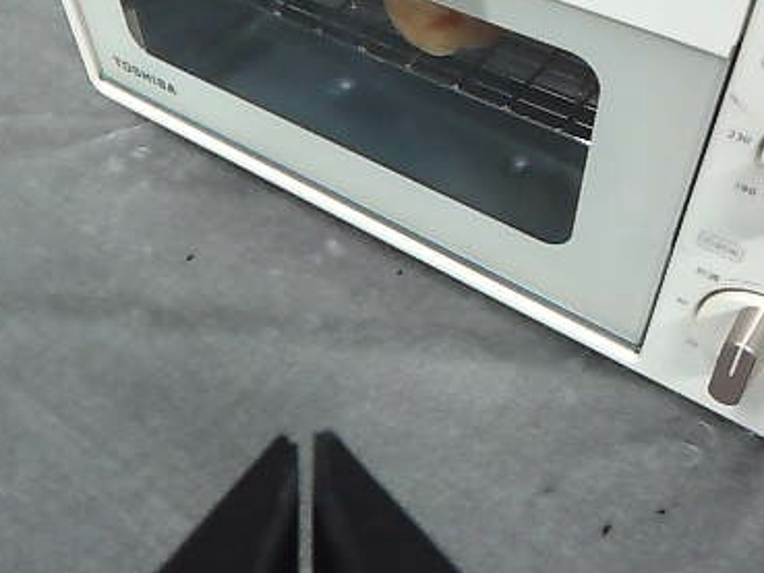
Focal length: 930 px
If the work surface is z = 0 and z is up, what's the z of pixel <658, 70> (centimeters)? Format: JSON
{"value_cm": 16.3}

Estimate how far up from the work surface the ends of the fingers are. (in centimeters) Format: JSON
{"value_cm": 22.3}

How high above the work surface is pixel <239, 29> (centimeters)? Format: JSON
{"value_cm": 3.1}

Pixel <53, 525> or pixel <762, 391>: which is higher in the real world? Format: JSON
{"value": "pixel <762, 391>"}

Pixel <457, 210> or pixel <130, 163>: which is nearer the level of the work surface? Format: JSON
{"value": "pixel <130, 163>"}

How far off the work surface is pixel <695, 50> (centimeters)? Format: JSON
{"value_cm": 17.3}

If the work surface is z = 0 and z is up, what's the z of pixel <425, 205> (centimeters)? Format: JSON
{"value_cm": 5.3}

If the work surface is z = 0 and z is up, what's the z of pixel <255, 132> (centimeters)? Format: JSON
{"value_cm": 4.1}

